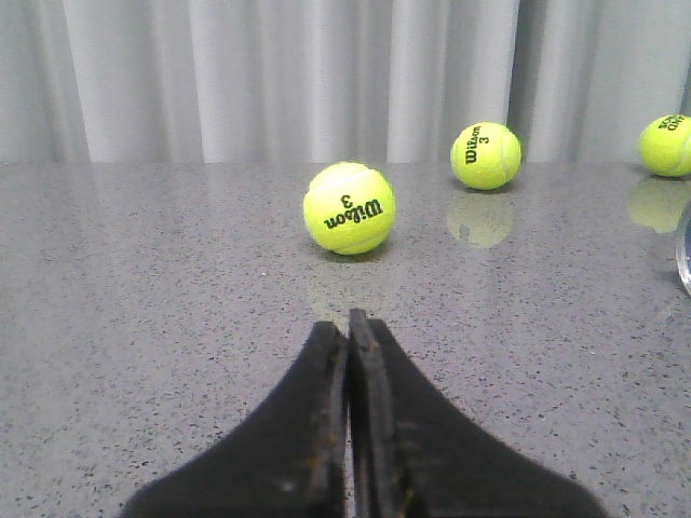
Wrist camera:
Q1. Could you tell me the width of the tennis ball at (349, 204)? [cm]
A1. 6.6cm

